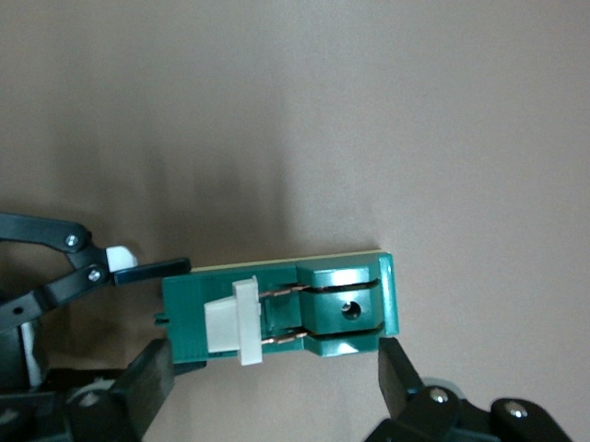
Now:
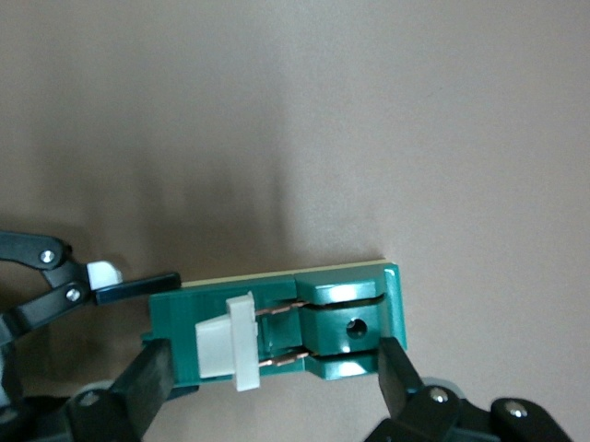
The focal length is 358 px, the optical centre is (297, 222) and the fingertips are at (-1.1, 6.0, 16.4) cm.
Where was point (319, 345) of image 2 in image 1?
[317, 325]
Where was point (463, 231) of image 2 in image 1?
[455, 224]
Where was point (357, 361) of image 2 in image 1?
[352, 340]
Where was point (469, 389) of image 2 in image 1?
[460, 373]
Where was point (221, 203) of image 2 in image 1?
[228, 195]
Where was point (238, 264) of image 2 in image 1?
[243, 251]
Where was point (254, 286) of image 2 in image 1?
[258, 271]
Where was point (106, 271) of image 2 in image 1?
[123, 255]
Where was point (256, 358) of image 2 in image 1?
[259, 336]
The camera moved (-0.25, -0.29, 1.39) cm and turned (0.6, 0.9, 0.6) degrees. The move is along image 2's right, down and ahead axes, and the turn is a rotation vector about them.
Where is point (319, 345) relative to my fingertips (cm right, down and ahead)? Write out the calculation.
Match in image 1: (317, 325)
Lens distortion: small
With the camera's turn undone = (317, 325) rotated by (-0.6, -0.9, -0.6) degrees = (313, 329)
Disparity in y = 329 - 345 = -16 px
Pixels from centre = 329 - 222 = 107 px
Depth = (focal length * move down - pixels from centre * move ahead) / disparity = (358 * (-0.29) - 107 * 1.39) / (-16) = (-103.82 - 148.73) / (-16) = -252.55 / (-16) = 15.8 cm
Right of the camera = (x - centre x) * depth / focal length = (319 - 297) * 15.8 / 358 = 1.0 cm
Down from the camera = (y - centre y) * depth / focal length = (345 - 222) * 15.8 / 358 = 5.4 cm
From the fingertips = (right, down, depth) - fingertips = (1.0, 5.4, 15.8) - (-1.1, 6.0, 16.4) = (2.1, -0.6, -0.6) cm
Would the fingertips close on that exact spot? maybe
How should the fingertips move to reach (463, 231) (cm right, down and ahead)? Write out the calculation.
Match in image 1: (455, 224)
Lens distortion: small
With the camera's turn undone = (455, 224) rotated by (-0.6, -0.9, -0.6) degrees = (448, 226)
Disparity in x = 448 - 463 = -15 px
Pixels from centre = 448 - 297 = 151 px
Depth = (focal length * move right - pixels from centre * move ahead) / disparity = (358 * (-0.25) - 151 * 1.39) / (-15) = (-89.5 - 209.89) / (-15) = -299.39 / (-15) = 20.0 cm
Right of the camera = (x - centre x) * depth / focal length = (463 - 297) * 20.0 / 358 = 9.3 cm
Down from the camera = (y - centre y) * depth / focal length = (231 - 222) * 20.0 / 358 = 0.5 cm
From the fingertips = (right, down, depth) - fingertips = (9.3, 0.5, 20.0) - (-1.1, 6.0, 16.4) = (10.4, -5.5, 3.6) cm
Would the fingertips close on that exact spot? no
